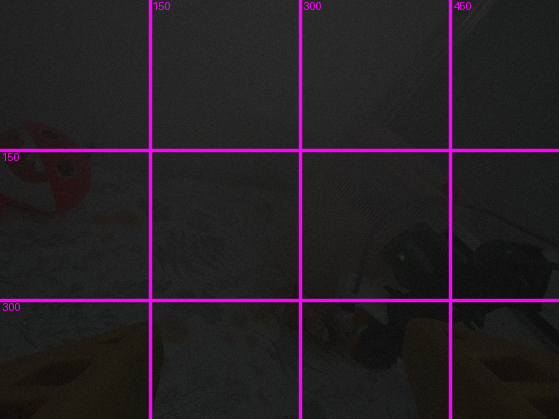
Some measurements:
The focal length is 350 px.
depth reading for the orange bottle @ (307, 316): 53.3 centimeters
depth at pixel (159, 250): 52.7 centimeters
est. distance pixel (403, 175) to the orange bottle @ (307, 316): 25.7 centimeters
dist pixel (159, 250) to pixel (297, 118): 49.2 centimeters
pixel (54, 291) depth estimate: 39.1 centimeters
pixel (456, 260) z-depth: 41.1 centimeters
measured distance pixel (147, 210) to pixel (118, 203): 4.7 centimeters
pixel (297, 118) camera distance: 85.1 centimeters
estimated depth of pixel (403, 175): 49.7 centimeters
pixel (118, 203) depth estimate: 55.4 centimeters
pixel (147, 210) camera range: 57.9 centimeters
